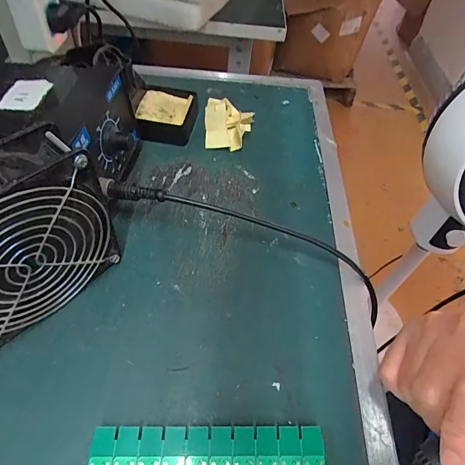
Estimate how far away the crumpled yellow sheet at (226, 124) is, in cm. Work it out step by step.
Opposite edges: (226, 97), (226, 148)
Real size ~ 5.8 cm
Apparent size = 148 - 97 = 51 px
Focal length ~ 360 px
Distance from the camera = focal length * real size / apparent size = 360 * 5.8 / 51 = 40.9 cm
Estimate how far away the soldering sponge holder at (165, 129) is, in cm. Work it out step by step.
Opposite edges: (136, 120), (192, 129)
Real size ~ 6.4 cm
Apparent size = sqrt((192 - 136)**2 + (129 - 120)**2) = 57 px
Distance from the camera = focal length * real size / apparent size = 360 * 6.4 / 57 = 40.4 cm
